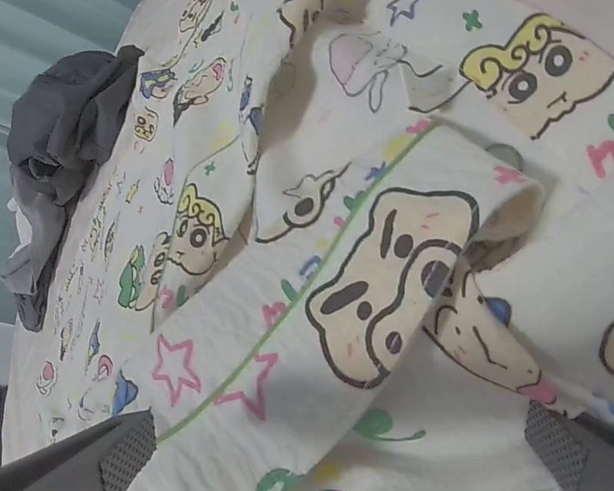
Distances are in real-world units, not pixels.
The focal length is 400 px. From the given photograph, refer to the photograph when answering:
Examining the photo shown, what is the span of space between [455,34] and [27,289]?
83.1cm

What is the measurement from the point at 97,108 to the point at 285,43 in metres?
0.471

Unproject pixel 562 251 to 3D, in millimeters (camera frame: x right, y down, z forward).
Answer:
(55, 2, 77)

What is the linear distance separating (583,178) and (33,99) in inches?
25.99

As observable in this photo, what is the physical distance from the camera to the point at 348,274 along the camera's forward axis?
4.18 inches

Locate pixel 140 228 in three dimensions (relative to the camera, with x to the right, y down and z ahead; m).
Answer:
(-0.131, -0.013, 0.304)

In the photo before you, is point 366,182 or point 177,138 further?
point 177,138

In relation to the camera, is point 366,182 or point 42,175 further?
point 42,175

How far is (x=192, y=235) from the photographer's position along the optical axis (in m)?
0.196

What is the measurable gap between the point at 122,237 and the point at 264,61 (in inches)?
8.72

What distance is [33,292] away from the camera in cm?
68.1

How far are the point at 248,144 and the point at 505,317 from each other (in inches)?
5.47

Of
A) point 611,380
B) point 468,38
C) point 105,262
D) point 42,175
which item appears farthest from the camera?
point 42,175

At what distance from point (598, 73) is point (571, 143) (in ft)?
0.070

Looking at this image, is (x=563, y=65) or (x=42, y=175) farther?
(x=42, y=175)

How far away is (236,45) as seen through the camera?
0.809 ft

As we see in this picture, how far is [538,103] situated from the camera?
9.2cm

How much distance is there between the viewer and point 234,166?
0.650ft

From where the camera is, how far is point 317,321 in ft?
0.353

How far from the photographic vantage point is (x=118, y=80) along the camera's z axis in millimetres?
531

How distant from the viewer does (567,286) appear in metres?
0.075

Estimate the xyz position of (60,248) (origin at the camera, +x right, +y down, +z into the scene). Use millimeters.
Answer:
(-491, 11, 733)

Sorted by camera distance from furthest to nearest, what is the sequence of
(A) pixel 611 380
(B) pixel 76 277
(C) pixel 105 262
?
(B) pixel 76 277, (C) pixel 105 262, (A) pixel 611 380
